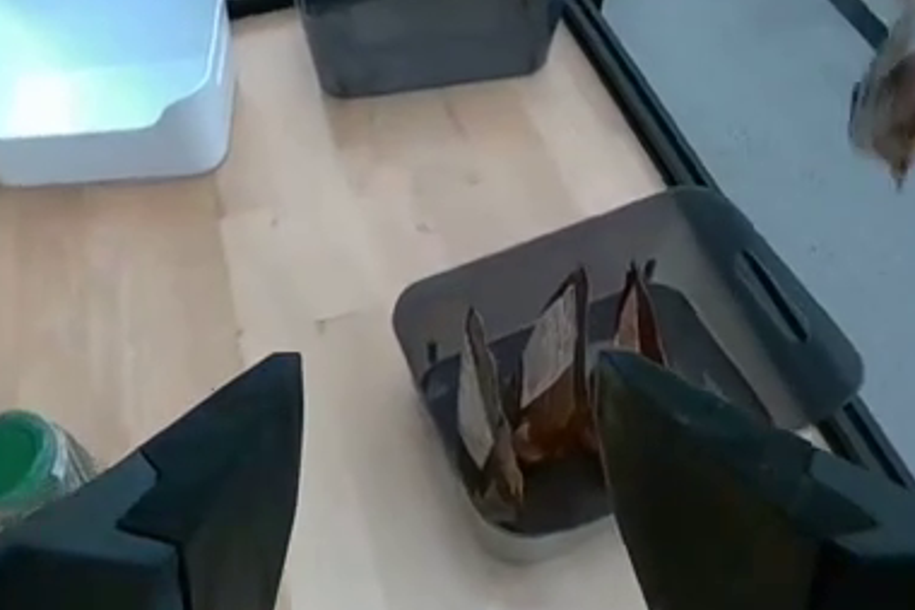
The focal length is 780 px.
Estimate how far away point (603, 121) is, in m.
0.57
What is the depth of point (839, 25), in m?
1.83
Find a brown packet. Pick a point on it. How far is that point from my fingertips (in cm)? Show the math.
Where the fingertips would meet: at (447, 380), depth ≈ 10.9 cm
Brown packet: at (504, 500), depth ≈ 33.8 cm
Forward = object depth − fingertip depth = 33.8 − 10.9 = 22.9 cm
Right of the fingertips ≈ 4.7 cm
Down from the fingertips ≈ 9.1 cm
Total distance = √(forward² + right² + down²) = √(22.9² + 4.7² + 9.1²) = 25.1 cm
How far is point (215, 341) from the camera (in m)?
0.48
